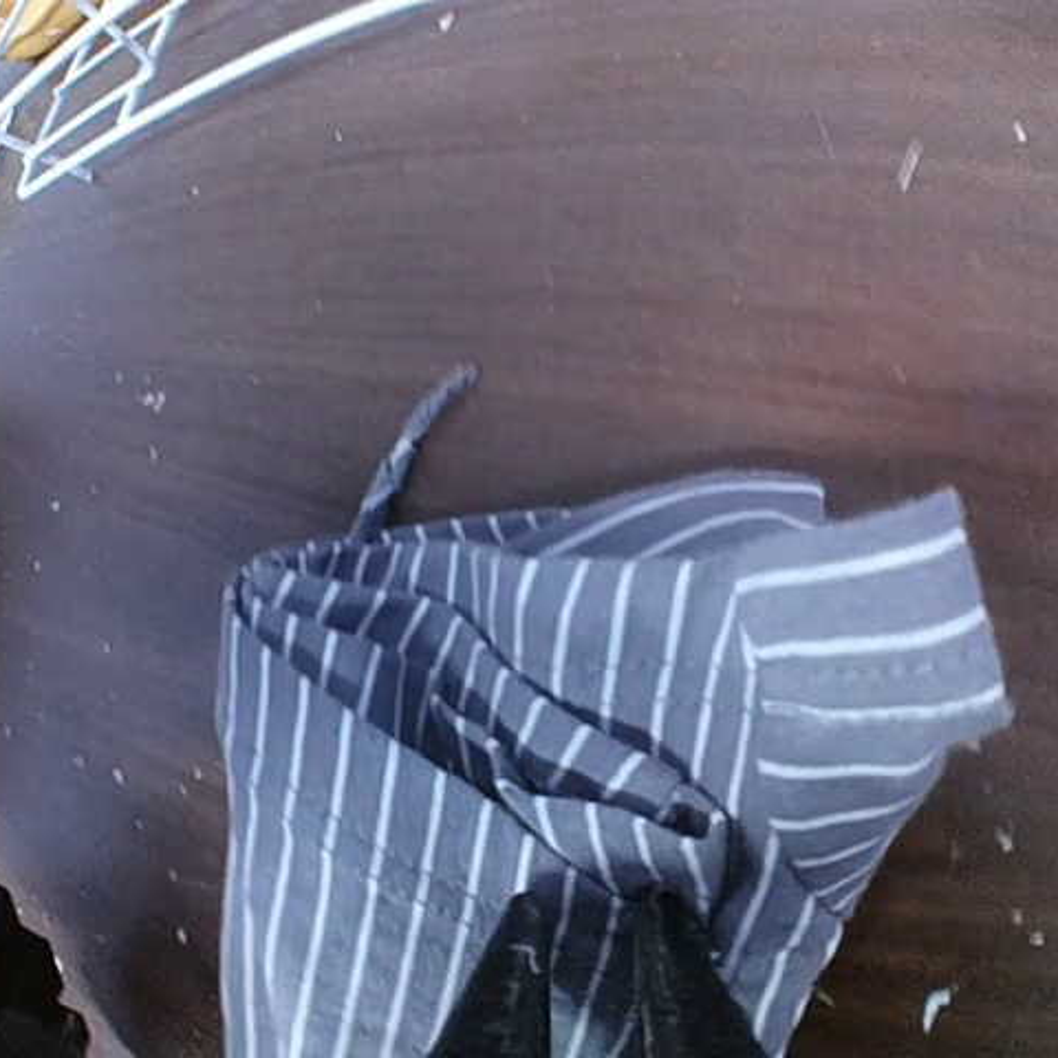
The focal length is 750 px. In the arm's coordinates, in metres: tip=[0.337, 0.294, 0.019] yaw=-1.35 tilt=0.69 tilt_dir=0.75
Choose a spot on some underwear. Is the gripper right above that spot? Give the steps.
Underwear: pixel (594, 730)
Going straight down, the gripper lands at: (592, 926)
Offset right in the image ≈ 0.000 m
Offset up in the image ≈ 0.028 m
Image right, in the arm's axes = (cos(yaw), sin(yaw)) = (cos(-1.35), sin(-1.35)) = (0.219, -0.976)
Image up, in the arm's axes = (-sin(yaw), cos(yaw)) = (0.976, 0.219)
Move = offset right × image right + offset up × image up = 0.000 × (0.219, -0.976) + 0.028 × (0.976, 0.219) = (0.027, 0.006) m
New position = tip + move = (0.337, 0.294) + (0.027, 0.006) = (0.364, 0.300) m
Distance to move = √(0.027² + 0.006²) = 0.028 m
Lined up (within 0.02 m)? 0.028 ≥ 0.02, so no
